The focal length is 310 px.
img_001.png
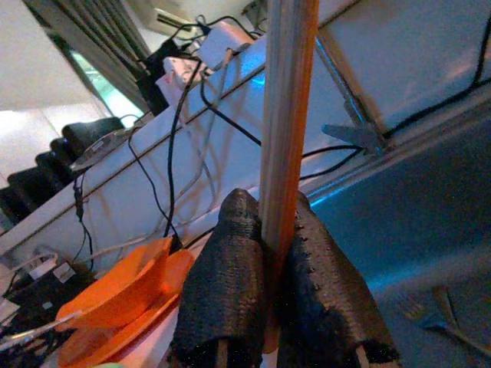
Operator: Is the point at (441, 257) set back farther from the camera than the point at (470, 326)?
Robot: yes
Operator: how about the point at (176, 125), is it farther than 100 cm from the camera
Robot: no
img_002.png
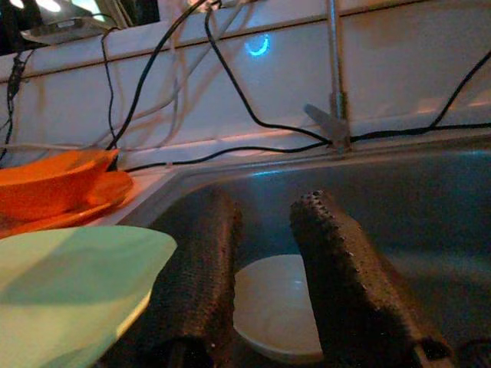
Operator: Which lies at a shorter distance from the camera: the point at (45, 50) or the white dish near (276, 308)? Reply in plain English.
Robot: The white dish near (276, 308) is the nearer one.
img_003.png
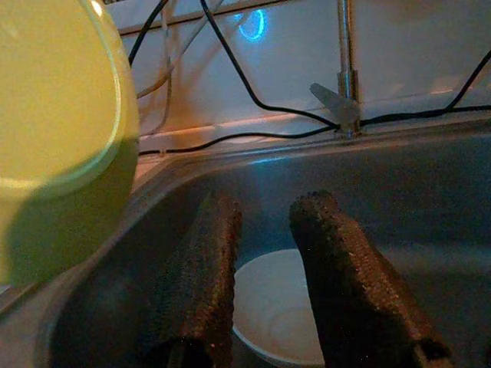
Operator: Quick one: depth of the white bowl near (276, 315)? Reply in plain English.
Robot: About 34.3 cm.
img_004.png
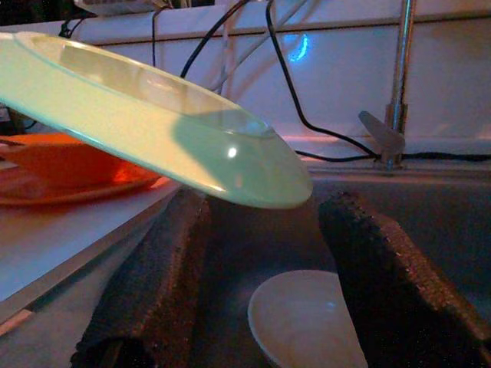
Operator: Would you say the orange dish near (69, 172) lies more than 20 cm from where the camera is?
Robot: yes
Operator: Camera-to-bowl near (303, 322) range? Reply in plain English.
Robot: The camera is 33.6 cm from the bowl near (303, 322).
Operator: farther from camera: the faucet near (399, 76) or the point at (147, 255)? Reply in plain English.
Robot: Probably the faucet near (399, 76).
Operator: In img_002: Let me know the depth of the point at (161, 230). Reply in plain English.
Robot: It's roughly 34.6 cm from the lens.
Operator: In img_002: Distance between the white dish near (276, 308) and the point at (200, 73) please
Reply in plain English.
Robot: Around 37.9 cm.
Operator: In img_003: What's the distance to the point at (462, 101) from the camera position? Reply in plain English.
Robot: About 43.8 cm from the camera.
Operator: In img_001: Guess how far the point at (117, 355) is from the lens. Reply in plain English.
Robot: Looks like 34.4 cm.
